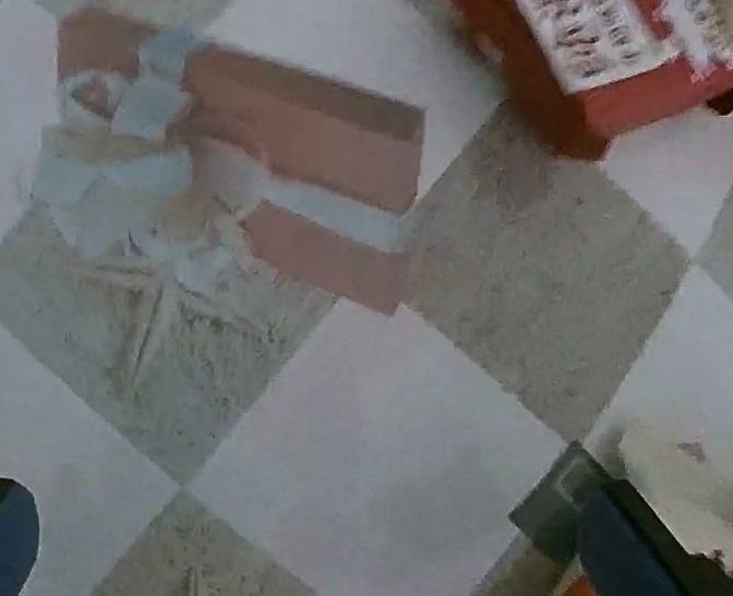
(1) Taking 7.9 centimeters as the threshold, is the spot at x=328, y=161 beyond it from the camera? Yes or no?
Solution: yes
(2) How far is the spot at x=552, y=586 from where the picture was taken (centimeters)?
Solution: approximately 14.7 centimeters
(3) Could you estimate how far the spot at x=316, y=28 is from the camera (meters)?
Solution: approximately 0.157 meters
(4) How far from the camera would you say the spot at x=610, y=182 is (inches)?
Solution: approximately 6.5 inches
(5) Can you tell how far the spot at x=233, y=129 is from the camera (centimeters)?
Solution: approximately 14.9 centimeters
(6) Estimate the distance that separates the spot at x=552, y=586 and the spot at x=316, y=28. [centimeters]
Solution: approximately 14.8 centimeters
